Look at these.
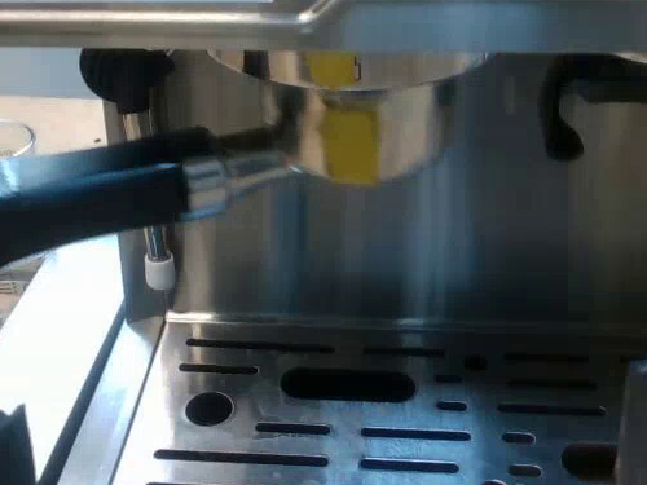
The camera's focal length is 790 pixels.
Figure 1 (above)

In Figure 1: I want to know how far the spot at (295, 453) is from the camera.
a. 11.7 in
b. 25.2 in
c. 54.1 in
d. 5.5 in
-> a
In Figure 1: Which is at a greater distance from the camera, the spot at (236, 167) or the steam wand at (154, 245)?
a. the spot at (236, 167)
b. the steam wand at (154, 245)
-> b
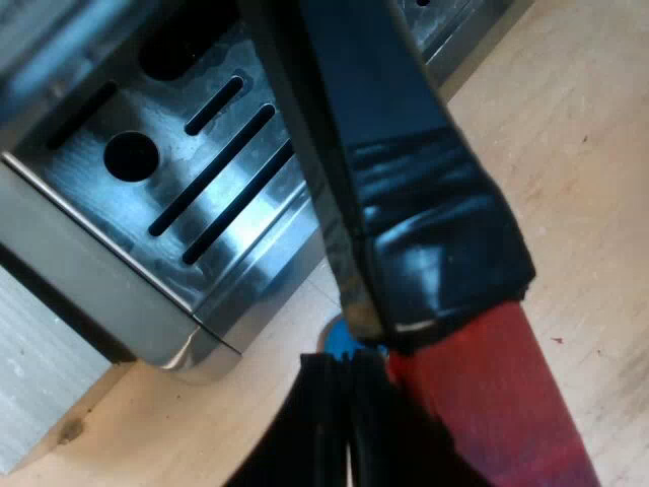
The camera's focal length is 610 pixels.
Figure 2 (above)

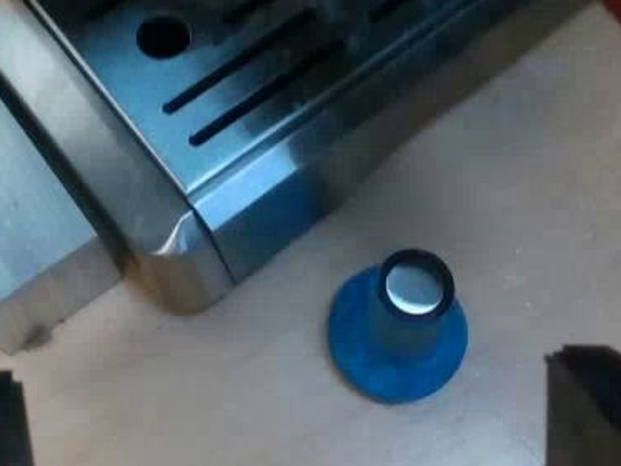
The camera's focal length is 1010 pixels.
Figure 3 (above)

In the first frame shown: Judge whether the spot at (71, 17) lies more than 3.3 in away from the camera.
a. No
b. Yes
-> b
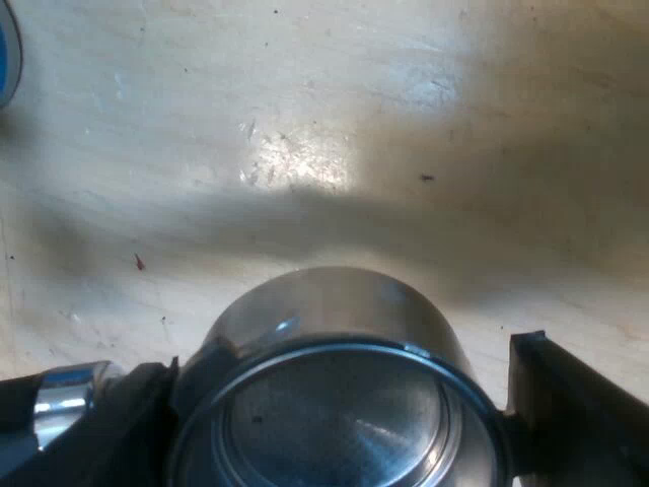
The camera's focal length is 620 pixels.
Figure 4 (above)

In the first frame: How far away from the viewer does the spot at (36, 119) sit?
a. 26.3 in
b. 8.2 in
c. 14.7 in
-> a
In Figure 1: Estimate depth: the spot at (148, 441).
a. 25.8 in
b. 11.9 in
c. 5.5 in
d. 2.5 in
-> b
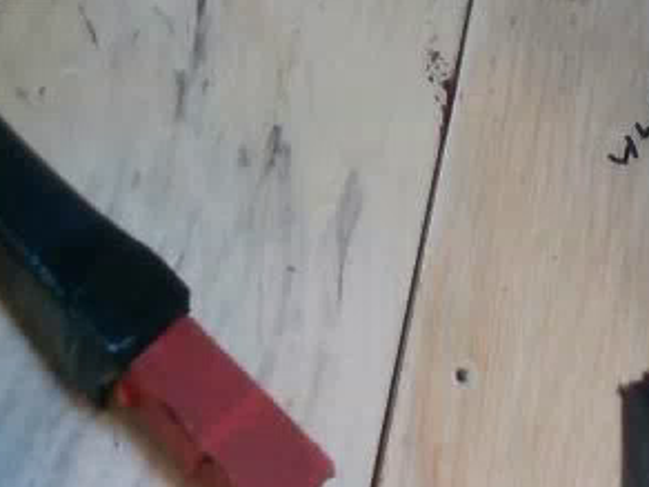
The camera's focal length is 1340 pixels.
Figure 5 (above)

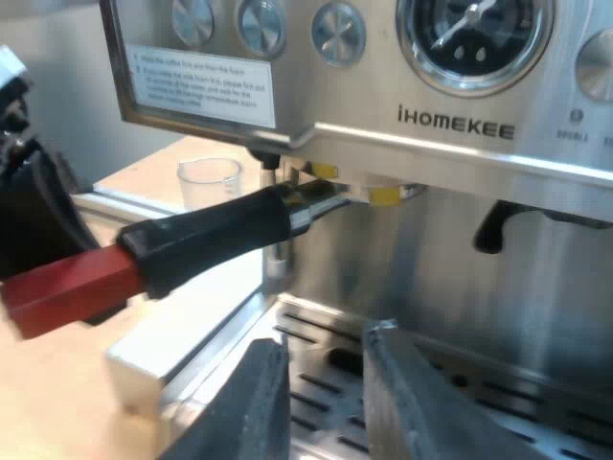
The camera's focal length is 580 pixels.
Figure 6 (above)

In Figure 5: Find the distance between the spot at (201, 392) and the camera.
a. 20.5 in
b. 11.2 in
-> b
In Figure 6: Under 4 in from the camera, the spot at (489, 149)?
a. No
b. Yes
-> a
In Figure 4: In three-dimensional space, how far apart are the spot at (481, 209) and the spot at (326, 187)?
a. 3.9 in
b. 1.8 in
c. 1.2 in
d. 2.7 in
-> b
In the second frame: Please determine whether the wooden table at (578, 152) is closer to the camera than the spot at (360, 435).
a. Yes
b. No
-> b
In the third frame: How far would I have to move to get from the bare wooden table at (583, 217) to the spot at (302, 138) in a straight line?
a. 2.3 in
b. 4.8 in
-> b
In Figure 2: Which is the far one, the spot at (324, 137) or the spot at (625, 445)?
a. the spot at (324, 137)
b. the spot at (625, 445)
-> b
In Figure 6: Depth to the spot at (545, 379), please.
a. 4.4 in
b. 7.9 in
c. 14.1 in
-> c
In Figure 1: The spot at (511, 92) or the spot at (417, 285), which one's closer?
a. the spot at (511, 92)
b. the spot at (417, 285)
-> a
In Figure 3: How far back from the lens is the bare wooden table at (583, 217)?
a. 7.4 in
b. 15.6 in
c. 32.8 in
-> b
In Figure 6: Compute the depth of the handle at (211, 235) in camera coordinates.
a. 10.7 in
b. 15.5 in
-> a
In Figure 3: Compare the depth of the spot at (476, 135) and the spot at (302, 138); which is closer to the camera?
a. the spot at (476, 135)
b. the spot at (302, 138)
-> b
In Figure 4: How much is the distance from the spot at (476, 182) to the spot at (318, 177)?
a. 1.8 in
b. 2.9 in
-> a
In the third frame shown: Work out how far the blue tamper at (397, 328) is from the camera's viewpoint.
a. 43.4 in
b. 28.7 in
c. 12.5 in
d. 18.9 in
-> c
